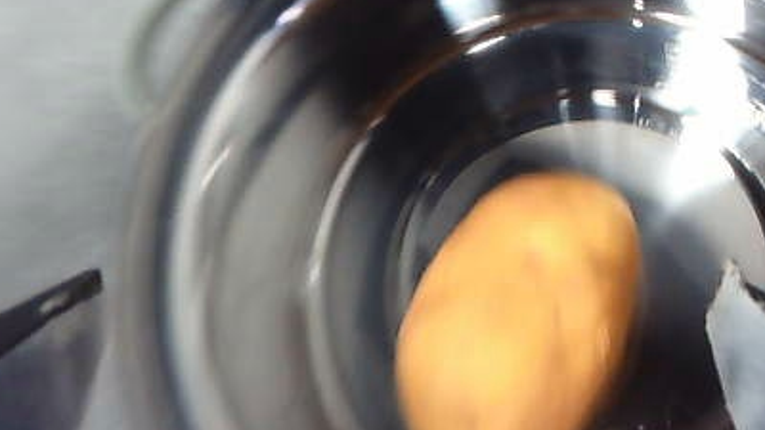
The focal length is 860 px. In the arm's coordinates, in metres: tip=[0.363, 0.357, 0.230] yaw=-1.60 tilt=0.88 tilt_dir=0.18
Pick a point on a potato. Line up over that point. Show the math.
Potato: at (519, 322)
Where the gripper would land: (505, 408)
Offset right in the image: about 0.005 m
Offset up in the image: about 0.022 m
Image right, in the arm's axes = (cos(yaw), sin(yaw)) = (cos(-1.60), sin(-1.60)) = (-0.029, -1.000)
Image up, in the arm's axes = (-sin(yaw), cos(yaw)) = (1.000, -0.029)
Move = offset right * image right + offset up * image up = 0.005 * (-0.029, -1.000) + 0.022 * (1.000, -0.029) = (0.022, -0.006) m
Goal = tip + move = (0.363, 0.357) + (0.022, -0.006) = (0.385, 0.351) m
Distance to move = sqrt(0.022^2 + (-0.006)^2) = 0.023 m
Lined up to begin with (within 0.02 m)? 0.023 >= 0.02, so no
